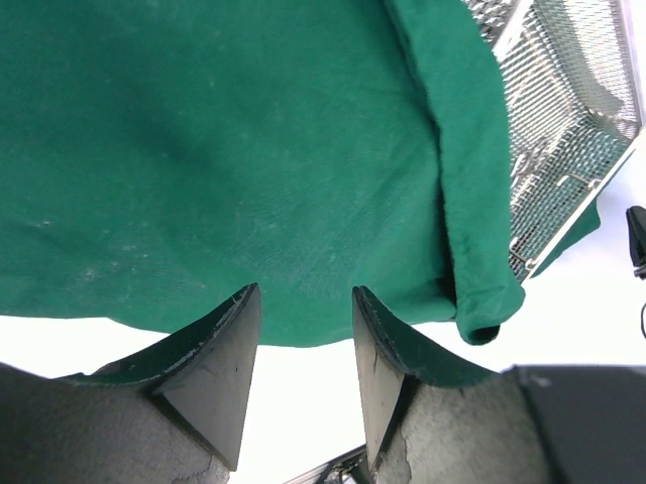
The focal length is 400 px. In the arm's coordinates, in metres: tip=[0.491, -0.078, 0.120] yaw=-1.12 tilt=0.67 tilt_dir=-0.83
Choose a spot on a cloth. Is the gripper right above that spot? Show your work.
Cloth: at (203, 148)
Spot straight below the gripper: (223, 204)
Gap right in the picture ≈ -0.001 m
Gap up in the picture ≈ 0.027 m
Picture right, in the arm's axes = (cos(yaw), sin(yaw)) = (cos(-1.12), sin(-1.12)) = (0.436, -0.900)
Picture up, in the arm's axes = (-sin(yaw), cos(yaw)) = (0.900, 0.436)
Move = gap right × picture right + gap up × picture up = -0.001 × (0.436, -0.900) + 0.027 × (0.900, 0.436) = (0.024, 0.013) m
Goal = tip + move = (0.491, -0.078) + (0.024, 0.013) = (0.515, -0.065) m
Distance to move = √(0.024² + 0.013²) = 0.027 m
Lined up (within 0.02 m)? 0.027 ≥ 0.02, so no
